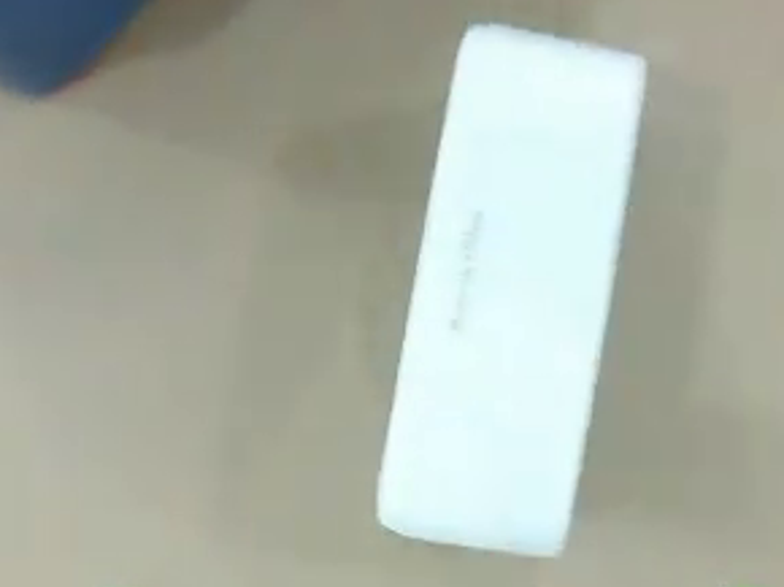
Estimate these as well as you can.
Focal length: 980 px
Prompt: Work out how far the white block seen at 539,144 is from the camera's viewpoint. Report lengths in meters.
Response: 0.239 meters

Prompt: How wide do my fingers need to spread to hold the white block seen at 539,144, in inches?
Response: 1.8 inches

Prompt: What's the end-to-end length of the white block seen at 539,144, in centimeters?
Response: 13.0 centimeters

